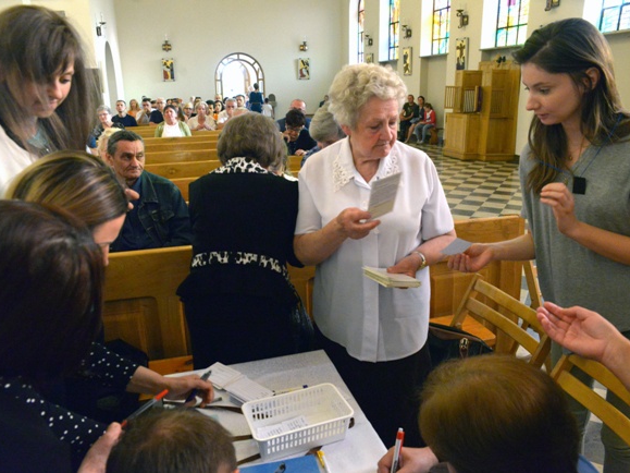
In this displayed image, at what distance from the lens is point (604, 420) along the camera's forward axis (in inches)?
55.7

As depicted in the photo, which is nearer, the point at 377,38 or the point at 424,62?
the point at 424,62

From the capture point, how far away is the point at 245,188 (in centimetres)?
183

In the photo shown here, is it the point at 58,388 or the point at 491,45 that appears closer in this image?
the point at 58,388

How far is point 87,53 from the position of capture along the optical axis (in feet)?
5.40

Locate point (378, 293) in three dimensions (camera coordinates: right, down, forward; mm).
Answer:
(234, 212, 1796)

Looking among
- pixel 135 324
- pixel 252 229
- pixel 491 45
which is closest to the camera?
pixel 252 229

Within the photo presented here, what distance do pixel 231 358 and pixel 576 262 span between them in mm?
1333

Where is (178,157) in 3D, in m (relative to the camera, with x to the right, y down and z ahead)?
(-1.64, -0.95, 5.88)

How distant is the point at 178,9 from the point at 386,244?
2125cm

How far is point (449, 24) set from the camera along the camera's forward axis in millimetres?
13306

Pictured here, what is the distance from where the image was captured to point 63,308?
0.81m

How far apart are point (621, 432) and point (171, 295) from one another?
6.57 feet

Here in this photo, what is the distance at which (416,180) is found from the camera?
1810 mm

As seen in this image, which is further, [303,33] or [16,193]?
[303,33]

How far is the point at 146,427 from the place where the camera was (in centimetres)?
95

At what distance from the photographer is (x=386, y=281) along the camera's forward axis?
5.09 feet

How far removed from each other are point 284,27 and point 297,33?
0.60 meters

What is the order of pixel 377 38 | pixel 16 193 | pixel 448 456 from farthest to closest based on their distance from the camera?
pixel 377 38, pixel 16 193, pixel 448 456

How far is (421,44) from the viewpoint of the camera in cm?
1463

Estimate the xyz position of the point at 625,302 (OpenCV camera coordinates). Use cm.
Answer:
(100, 21, 155)

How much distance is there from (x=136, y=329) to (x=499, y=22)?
38.4ft

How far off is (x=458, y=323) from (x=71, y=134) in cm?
195
